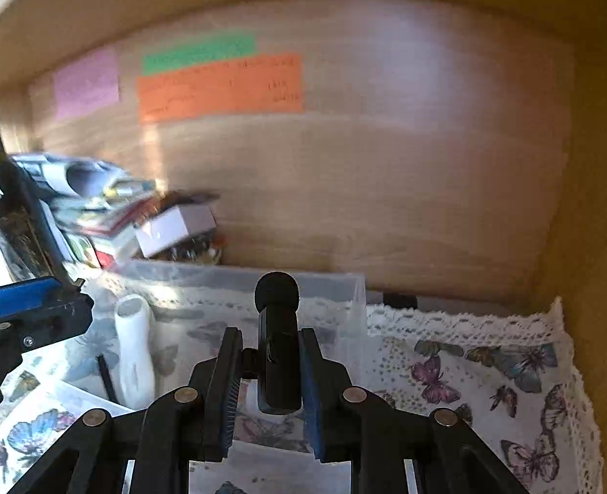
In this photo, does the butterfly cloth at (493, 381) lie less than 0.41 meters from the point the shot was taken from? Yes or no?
Yes
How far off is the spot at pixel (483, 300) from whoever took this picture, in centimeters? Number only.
34
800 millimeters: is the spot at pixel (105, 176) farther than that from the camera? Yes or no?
No
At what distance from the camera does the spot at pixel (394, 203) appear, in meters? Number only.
0.31
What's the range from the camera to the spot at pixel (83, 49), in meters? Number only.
0.26
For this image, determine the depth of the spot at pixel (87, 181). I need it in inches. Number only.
11
